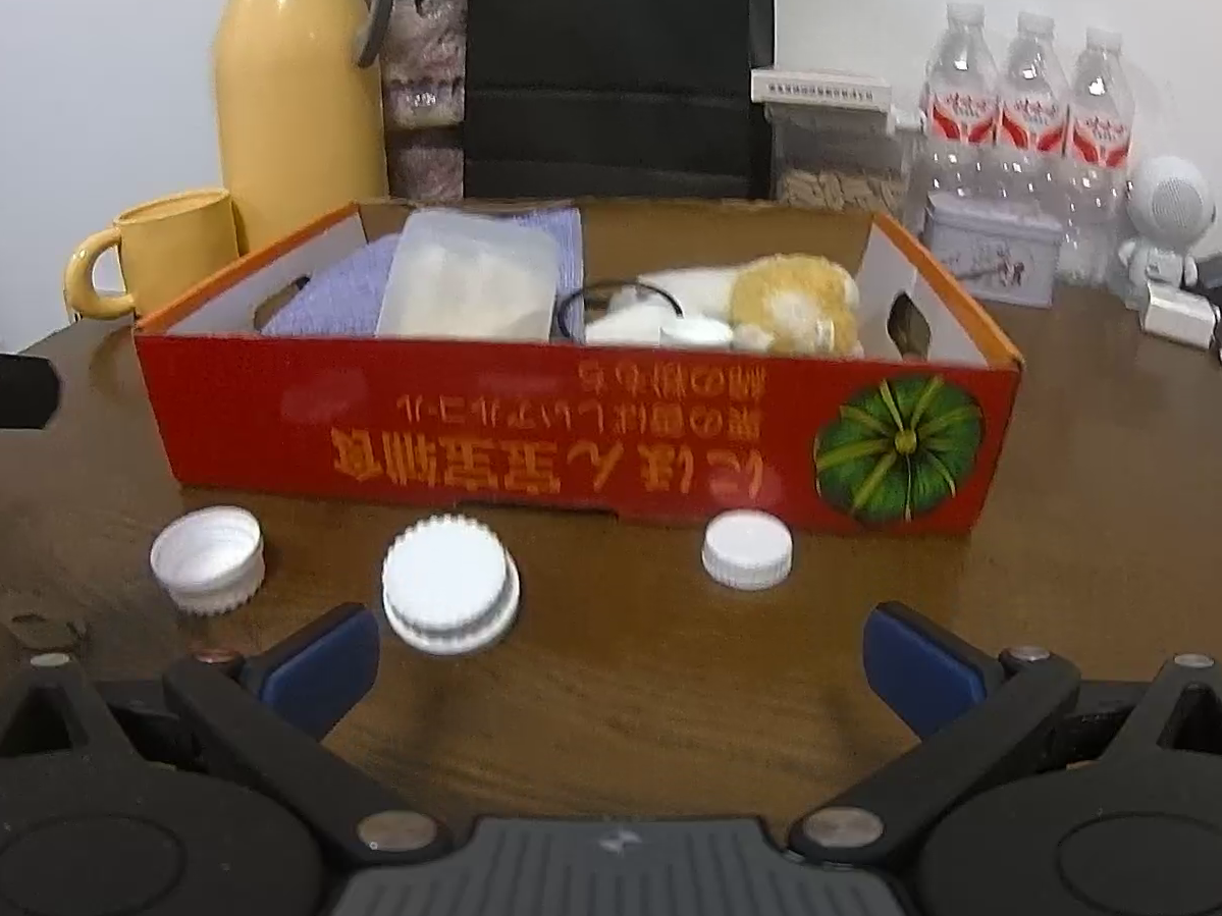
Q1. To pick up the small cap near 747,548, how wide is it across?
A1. Looks like 0.029 metres.

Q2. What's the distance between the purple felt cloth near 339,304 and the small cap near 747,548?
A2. About 0.198 metres.

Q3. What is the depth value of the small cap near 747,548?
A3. Looks like 0.242 metres.

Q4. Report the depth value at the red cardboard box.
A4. Approximately 0.240 metres.

